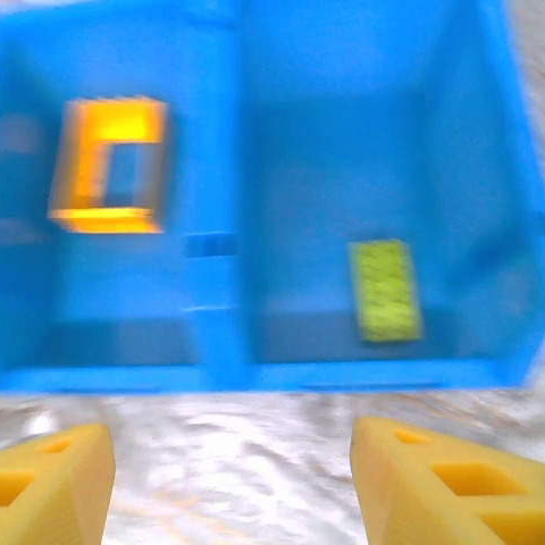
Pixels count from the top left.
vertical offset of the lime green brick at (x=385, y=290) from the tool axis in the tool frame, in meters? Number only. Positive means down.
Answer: 0.057
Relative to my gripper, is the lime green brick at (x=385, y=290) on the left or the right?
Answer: right
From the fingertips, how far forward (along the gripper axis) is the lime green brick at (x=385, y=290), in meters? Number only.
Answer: 0.178
